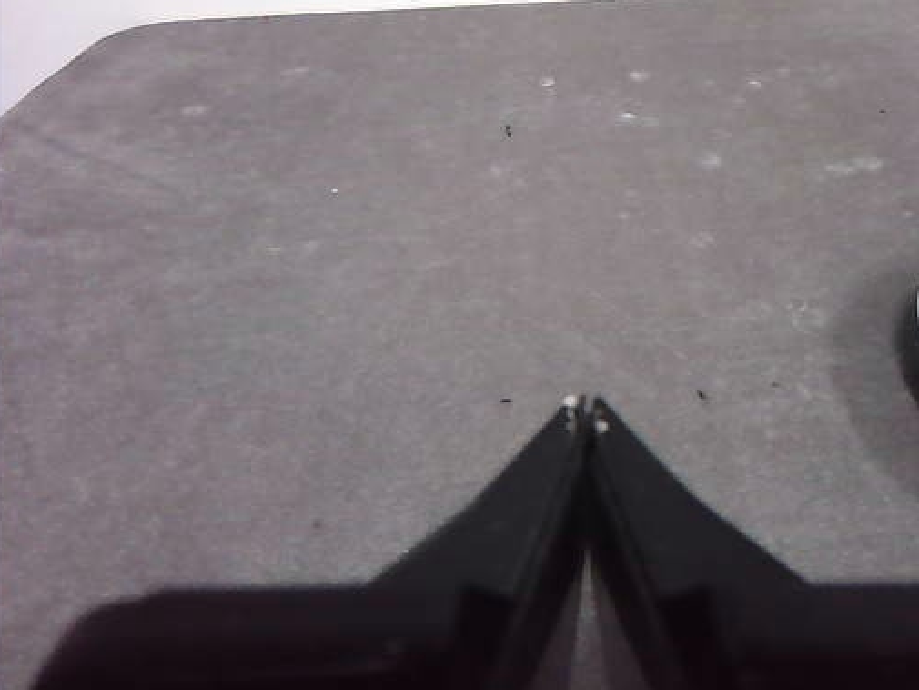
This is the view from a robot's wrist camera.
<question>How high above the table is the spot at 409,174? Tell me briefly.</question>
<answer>It's 0.0 in up.</answer>
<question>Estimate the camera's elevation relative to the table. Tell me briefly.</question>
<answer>The camera is at 8.4 in.</answer>
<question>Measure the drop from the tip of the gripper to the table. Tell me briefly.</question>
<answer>I'd estimate 4.8 in.</answer>
